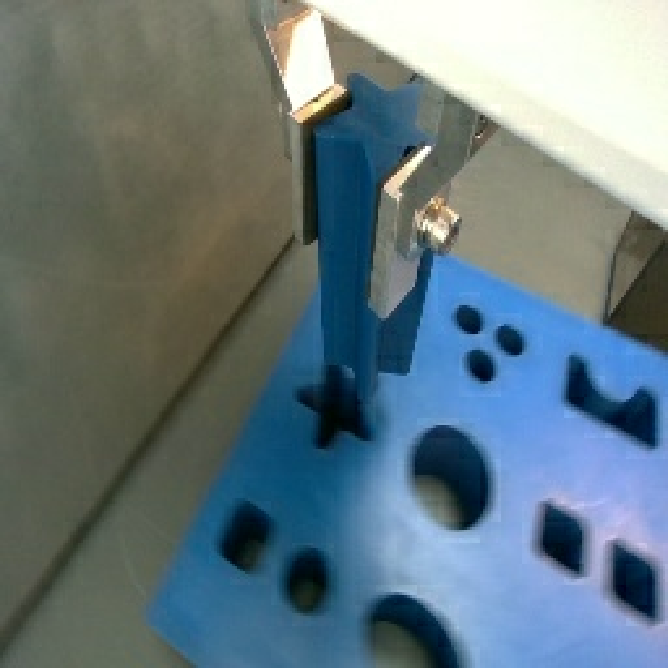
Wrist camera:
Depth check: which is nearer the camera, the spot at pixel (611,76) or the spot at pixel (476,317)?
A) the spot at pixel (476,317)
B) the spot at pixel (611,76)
B
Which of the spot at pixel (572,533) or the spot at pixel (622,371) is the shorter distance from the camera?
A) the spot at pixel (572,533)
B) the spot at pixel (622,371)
A
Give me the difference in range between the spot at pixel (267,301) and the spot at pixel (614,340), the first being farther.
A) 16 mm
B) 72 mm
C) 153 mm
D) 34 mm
B
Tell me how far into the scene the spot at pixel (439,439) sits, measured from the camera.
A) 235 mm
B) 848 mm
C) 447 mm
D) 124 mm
A
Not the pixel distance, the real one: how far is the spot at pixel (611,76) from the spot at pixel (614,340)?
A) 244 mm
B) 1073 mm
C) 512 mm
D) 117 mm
A
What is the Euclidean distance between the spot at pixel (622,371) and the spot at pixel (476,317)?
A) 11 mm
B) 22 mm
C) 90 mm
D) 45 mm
C
